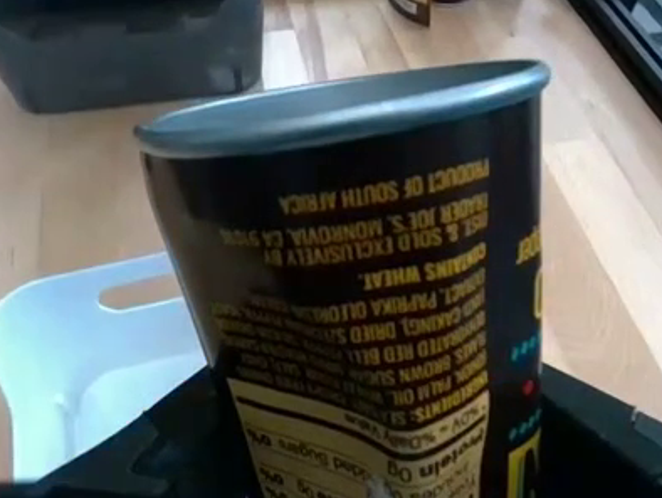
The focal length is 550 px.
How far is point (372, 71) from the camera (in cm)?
42.0
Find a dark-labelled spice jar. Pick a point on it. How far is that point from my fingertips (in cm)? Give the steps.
Where the fingertips would meet: pixel (363, 368), depth ≈ 10.9 cm
Dark-labelled spice jar: pixel (348, 280), depth ≈ 5.5 cm
Forward = object depth - fingertip depth = 5.5 - 10.9 = -5.4 cm
Right of the fingertips ≈ -0.7 cm
Down from the fingertips ≈ -1.8 cm
Distance = √(forward² + right² + down²) = √((-5.4)² + (-0.7)² + (-1.8)²) = 5.7 cm
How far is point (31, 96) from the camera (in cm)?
37.9
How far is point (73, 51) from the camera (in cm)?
35.7
